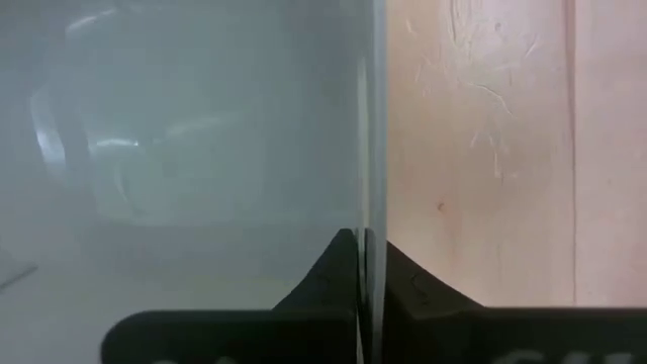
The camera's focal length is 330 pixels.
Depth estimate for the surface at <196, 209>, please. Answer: 14.7 cm
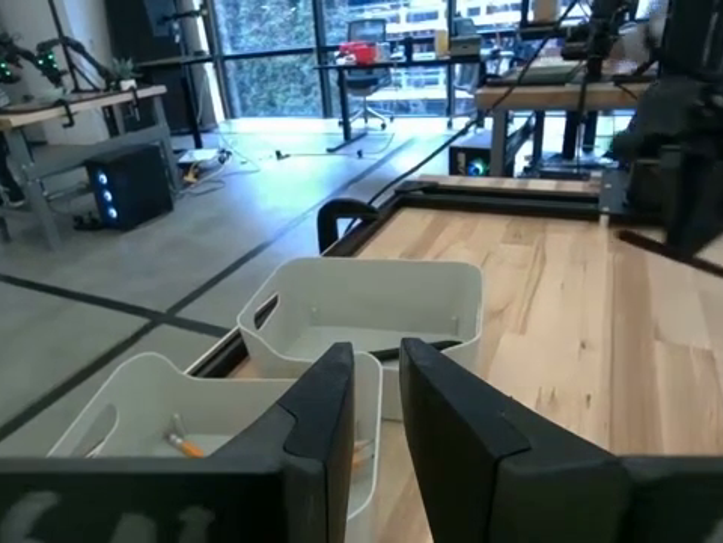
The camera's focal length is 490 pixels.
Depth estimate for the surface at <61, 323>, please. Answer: 224.0 cm
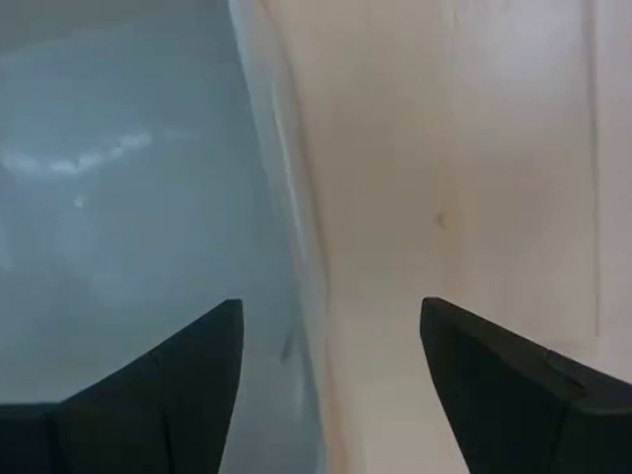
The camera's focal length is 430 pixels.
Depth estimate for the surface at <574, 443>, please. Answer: 5.8 cm
